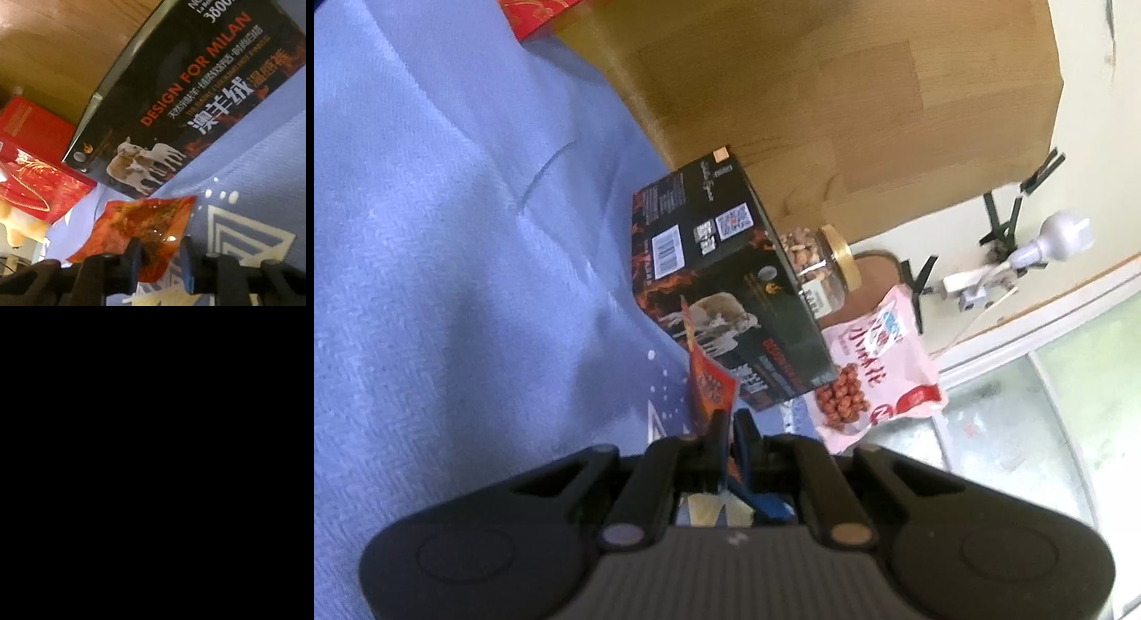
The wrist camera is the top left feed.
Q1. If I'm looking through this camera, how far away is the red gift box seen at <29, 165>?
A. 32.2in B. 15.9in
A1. B. 15.9in

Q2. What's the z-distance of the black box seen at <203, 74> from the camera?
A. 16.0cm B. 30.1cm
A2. A. 16.0cm

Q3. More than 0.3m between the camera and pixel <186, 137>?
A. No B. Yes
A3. A. No

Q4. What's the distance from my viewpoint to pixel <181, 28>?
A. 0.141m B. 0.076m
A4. A. 0.141m

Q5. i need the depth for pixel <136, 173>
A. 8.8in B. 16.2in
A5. A. 8.8in

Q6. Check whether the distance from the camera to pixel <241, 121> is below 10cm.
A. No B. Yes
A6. A. No

